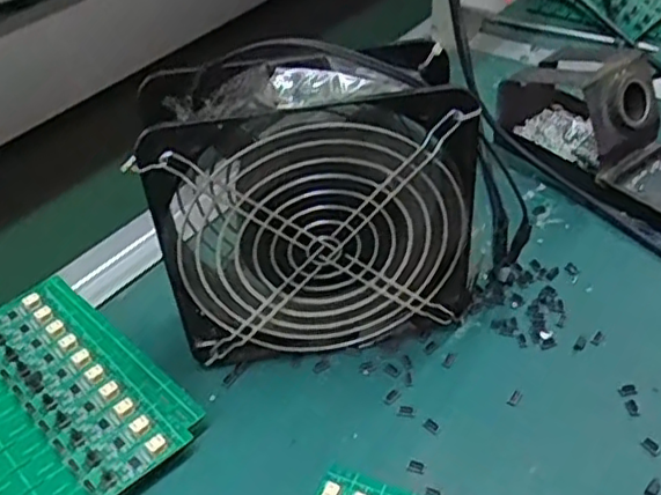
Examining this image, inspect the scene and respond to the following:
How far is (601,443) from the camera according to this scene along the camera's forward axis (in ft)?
1.142

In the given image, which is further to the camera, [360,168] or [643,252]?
[643,252]

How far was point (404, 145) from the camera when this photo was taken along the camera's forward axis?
323mm

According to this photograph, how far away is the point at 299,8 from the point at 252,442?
41.6 cm

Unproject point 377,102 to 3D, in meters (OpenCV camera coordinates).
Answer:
(0.020, -0.062, 0.312)

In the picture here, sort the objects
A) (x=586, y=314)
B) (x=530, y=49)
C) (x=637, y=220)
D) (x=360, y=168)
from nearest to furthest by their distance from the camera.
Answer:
(x=360, y=168)
(x=586, y=314)
(x=637, y=220)
(x=530, y=49)

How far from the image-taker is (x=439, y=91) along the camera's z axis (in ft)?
1.033

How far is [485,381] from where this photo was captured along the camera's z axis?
0.376 meters

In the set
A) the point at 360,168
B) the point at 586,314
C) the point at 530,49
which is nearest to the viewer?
the point at 360,168

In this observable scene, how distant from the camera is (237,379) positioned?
0.390 m

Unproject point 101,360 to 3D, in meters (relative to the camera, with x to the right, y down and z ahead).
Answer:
(-0.119, 0.059, 0.386)

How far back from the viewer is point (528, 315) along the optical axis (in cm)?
40.8

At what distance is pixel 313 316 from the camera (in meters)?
0.382

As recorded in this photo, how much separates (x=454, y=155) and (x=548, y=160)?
182 millimetres

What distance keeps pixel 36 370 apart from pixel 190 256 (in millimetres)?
109

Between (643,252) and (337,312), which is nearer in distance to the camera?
(337,312)

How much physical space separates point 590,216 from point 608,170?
37 millimetres

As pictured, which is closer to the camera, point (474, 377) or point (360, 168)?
point (360, 168)

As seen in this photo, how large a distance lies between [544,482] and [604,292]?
13.2 cm

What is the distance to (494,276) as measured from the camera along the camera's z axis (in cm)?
43.0

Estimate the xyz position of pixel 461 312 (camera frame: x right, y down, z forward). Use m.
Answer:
(0.072, 0.036, 0.402)

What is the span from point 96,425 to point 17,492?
0.043 metres

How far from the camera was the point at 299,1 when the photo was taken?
0.642 m
